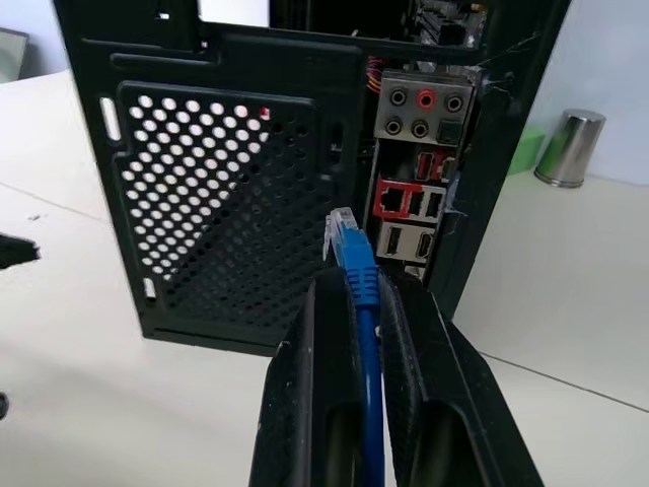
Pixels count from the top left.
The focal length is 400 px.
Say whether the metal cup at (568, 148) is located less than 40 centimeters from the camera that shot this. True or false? false
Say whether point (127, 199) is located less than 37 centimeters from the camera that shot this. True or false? true
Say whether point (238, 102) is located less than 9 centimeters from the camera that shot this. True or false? false
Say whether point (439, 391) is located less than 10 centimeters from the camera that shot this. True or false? true
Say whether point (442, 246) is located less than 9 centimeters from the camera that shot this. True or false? false
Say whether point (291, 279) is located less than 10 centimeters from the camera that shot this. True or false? false
